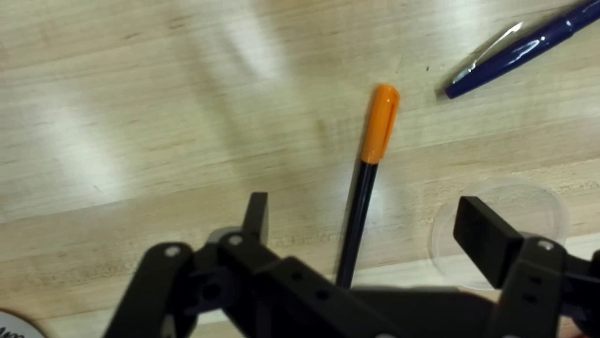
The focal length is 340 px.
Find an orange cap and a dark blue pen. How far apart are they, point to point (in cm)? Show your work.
Orange cap: pixel (382, 125), depth ≈ 17.8 cm
Dark blue pen: pixel (510, 56), depth ≈ 16.2 cm
Gap in the image plane ≈ 6.4 cm
Depth gap = 17.8 − 16.2 = 1.6 cm
Distance = √(gap in the image plane² + depth gap²) = √(6.4² + 1.6²) = 6.6 cm
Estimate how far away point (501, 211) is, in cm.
21.0
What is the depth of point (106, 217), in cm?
20.7
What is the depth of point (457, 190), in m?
0.203
